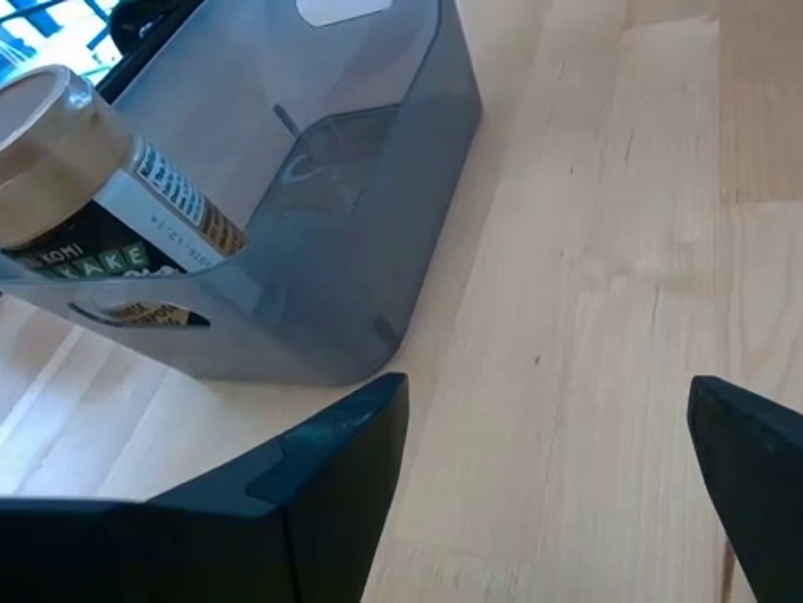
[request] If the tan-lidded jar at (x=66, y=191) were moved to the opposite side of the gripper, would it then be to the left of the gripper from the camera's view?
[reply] no
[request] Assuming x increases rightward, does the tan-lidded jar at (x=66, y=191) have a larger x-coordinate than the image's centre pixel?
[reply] no
